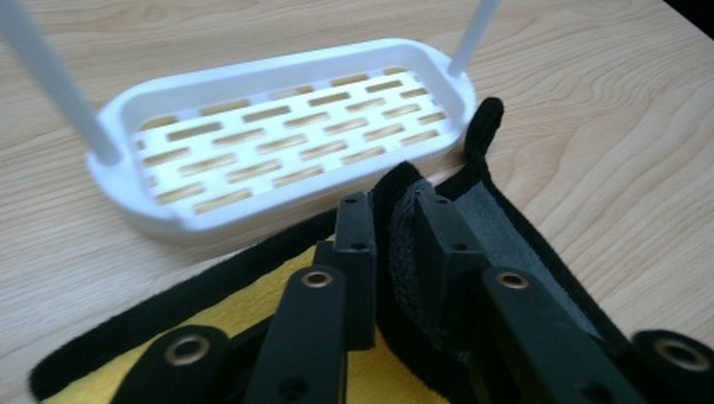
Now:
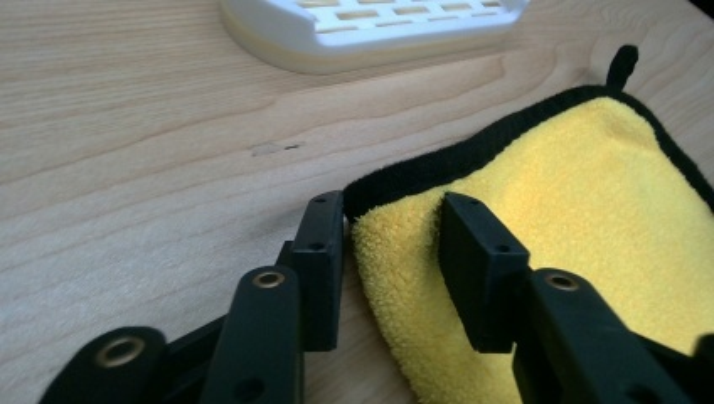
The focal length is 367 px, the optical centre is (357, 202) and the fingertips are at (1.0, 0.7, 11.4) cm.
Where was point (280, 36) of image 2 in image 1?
[150, 227]
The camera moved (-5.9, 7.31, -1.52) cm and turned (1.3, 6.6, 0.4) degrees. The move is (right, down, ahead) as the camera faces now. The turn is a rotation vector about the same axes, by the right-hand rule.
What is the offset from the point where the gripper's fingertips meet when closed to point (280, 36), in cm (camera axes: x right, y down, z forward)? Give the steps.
In image 1: (150, 227)
Lens distortion: small
Without the rotation = (150, 227) rotated by (-1.3, -6.6, -0.4) degrees = (90, 239)
Disparity in y = 239 - 36 = 203 px
Pixels from centre = 239 - 202 = 37 px
Depth = (focal length * move down - pixels from centre * move ahead) / disparity = (367 * 7.31 - 37 * (-1.52)) / 203 = (2682.77 - (-56.24)) / 203 = 2739.01 / 203 = 13.5 cm
Right of the camera = (x - centre x) * depth / focal length = (280 - 357) * 13.5 / 367 = -2.8 cm
Down from the camera = (y - centre y) * depth / focal length = (36 - 202) * 13.5 / 367 = -6.1 cm
Offset = (right, down, depth) - fingertips = (-2.8, -6.1, 13.5) - (1.0, 0.7, 11.4) = (-3.8, -6.8, 2.1) cm
Between the fingers? no
